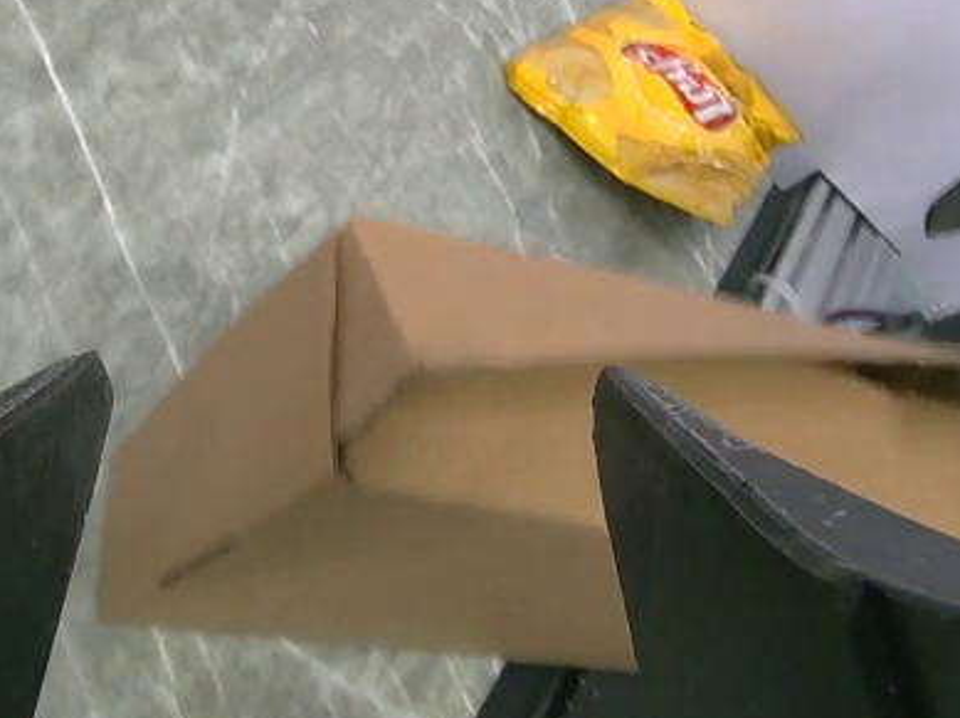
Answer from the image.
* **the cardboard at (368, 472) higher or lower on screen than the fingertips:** lower
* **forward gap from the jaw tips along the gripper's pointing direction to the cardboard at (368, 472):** 16 mm
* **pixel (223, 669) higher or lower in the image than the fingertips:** lower
